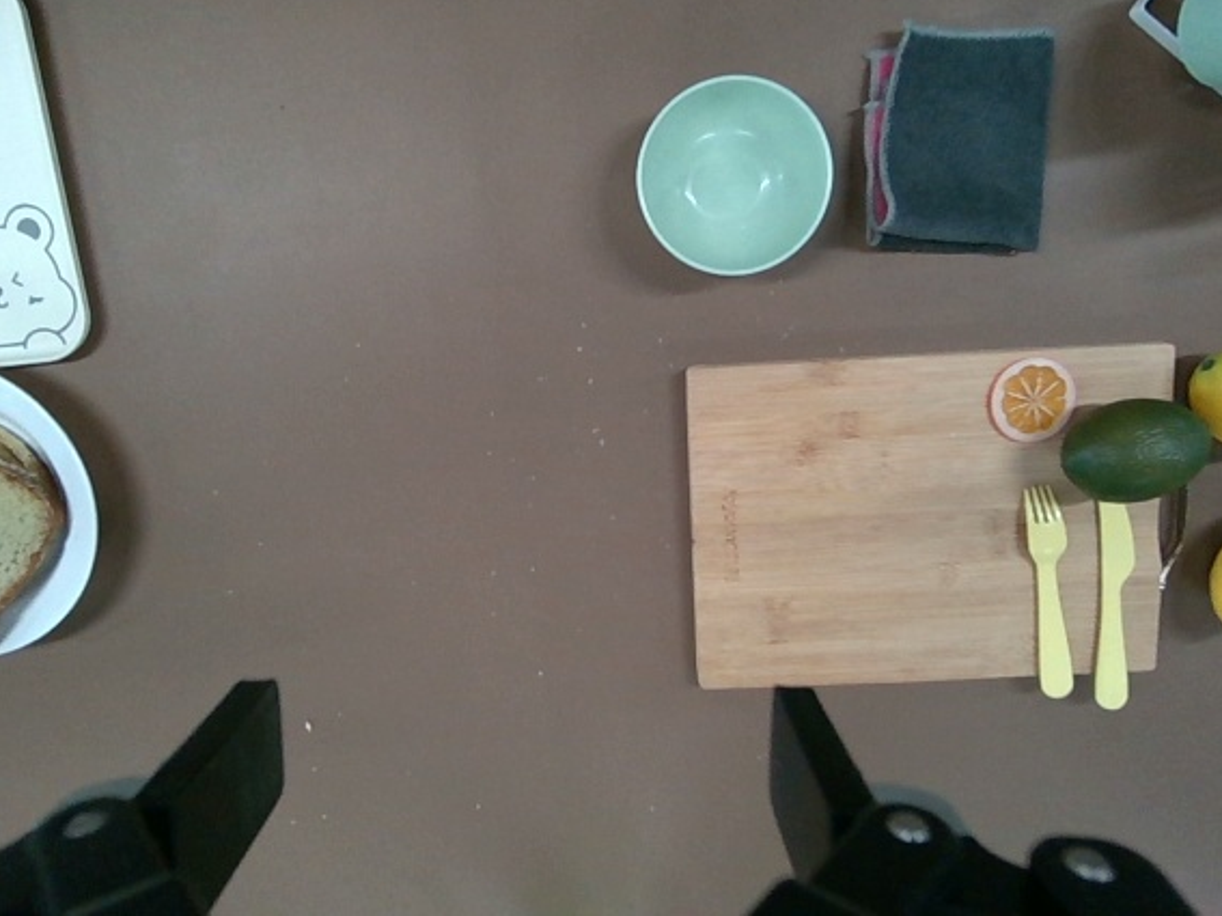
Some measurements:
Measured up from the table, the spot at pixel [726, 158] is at 17 millimeters.
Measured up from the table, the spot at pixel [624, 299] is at 0 millimeters.
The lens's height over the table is 586 millimeters.
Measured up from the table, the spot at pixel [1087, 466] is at 55 millimeters.
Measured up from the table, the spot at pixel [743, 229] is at 19 millimeters.
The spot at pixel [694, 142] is 23 millimeters above the table.
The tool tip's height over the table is 435 millimeters.
